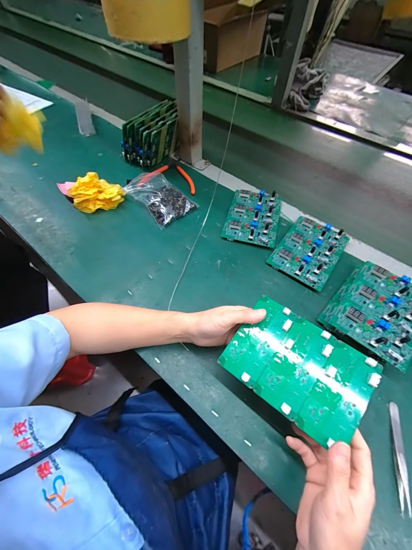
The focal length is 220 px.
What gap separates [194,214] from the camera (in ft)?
1.600

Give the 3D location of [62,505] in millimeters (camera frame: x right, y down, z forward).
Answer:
(-111, 178, 172)

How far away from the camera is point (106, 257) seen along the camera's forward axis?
0.426 m

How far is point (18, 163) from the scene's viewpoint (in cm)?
54.2

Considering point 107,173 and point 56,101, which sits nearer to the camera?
point 107,173

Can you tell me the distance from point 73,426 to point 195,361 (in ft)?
0.526

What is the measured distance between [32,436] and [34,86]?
3.317 ft

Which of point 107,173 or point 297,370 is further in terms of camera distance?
point 107,173

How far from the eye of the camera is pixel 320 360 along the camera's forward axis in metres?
0.256

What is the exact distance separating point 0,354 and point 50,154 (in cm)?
57.4

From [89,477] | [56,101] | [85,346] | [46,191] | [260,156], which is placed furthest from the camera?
[56,101]

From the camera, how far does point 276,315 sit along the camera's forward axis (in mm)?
286

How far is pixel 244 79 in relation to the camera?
96.0cm

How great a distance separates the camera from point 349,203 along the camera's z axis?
0.528 metres

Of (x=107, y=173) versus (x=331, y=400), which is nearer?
(x=331, y=400)

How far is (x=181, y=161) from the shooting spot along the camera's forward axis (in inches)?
22.85

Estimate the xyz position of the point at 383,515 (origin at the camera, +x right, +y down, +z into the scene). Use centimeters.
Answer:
(20.2, 27.2, 25.3)

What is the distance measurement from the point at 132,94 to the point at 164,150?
1.825 feet

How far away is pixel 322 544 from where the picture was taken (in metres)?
0.181

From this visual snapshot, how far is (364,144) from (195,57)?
532 millimetres

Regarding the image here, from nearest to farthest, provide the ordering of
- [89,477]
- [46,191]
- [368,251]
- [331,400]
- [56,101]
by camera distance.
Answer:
[89,477]
[331,400]
[368,251]
[46,191]
[56,101]

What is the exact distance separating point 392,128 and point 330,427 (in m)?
0.897

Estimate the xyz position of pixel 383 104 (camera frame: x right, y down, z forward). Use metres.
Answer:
(0.641, -0.618, 0.808)
